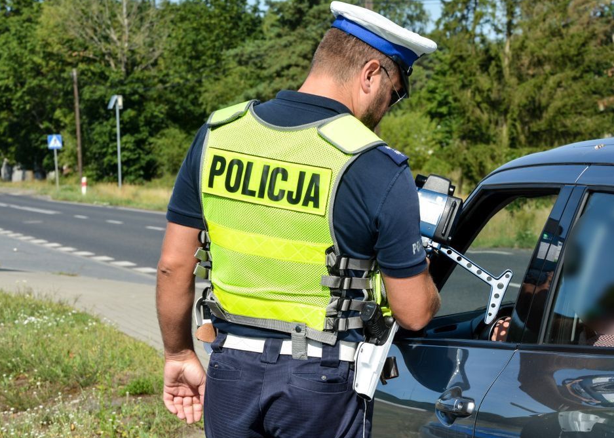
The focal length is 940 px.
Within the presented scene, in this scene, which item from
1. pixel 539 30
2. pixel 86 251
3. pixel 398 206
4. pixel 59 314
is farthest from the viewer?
pixel 539 30

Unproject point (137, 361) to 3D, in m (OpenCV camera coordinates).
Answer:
(-1.30, 1.09, 7.24)

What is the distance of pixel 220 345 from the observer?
8.13 feet

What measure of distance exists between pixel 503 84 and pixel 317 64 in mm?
35523

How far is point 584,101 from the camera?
35518 mm

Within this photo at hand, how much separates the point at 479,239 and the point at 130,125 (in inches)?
2183

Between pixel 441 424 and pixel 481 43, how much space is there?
3600cm

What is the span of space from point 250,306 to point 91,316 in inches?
295

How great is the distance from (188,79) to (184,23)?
738 cm

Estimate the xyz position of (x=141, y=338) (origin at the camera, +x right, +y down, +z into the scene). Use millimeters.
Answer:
(-1533, 1106, 8741)

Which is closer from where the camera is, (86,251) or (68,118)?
(86,251)

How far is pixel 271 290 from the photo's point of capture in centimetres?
238

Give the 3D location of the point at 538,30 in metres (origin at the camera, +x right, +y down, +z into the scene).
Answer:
(8.87, -7.23, 35.77)

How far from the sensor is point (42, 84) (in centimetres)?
6016

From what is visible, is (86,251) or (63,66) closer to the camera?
(86,251)

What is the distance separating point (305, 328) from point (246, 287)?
7.9 inches

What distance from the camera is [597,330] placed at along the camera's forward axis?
7.60ft

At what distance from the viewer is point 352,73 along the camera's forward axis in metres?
2.45

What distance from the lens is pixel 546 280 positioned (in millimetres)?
2448

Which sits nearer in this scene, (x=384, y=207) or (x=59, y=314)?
(x=384, y=207)

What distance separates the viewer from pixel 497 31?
1463 inches

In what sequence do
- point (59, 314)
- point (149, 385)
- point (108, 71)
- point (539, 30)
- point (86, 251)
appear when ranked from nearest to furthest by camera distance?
1. point (149, 385)
2. point (59, 314)
3. point (86, 251)
4. point (539, 30)
5. point (108, 71)

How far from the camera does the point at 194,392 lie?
2.86m
